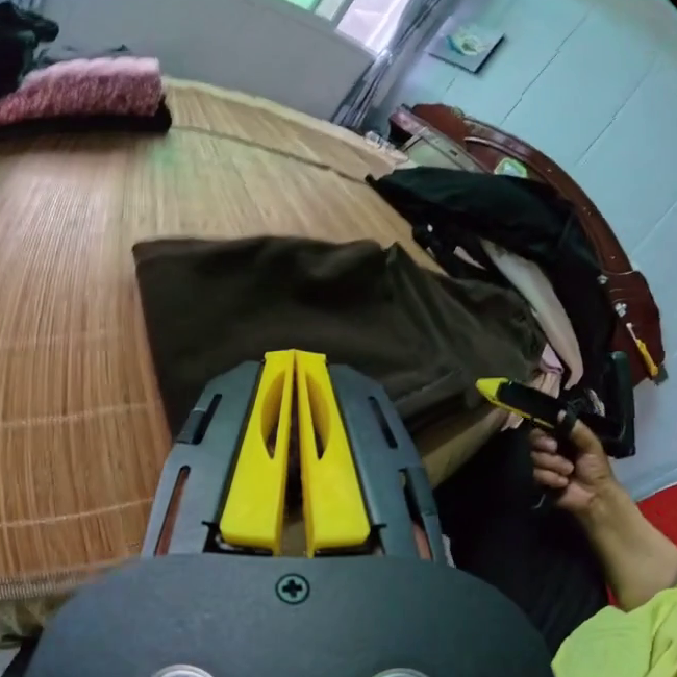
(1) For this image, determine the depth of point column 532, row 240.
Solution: 28.6 in
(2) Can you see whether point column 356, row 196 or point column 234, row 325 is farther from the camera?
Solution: point column 356, row 196
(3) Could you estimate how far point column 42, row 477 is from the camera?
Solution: 4.0 in
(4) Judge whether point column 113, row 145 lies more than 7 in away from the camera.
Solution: yep
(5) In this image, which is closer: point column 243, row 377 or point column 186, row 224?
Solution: point column 243, row 377
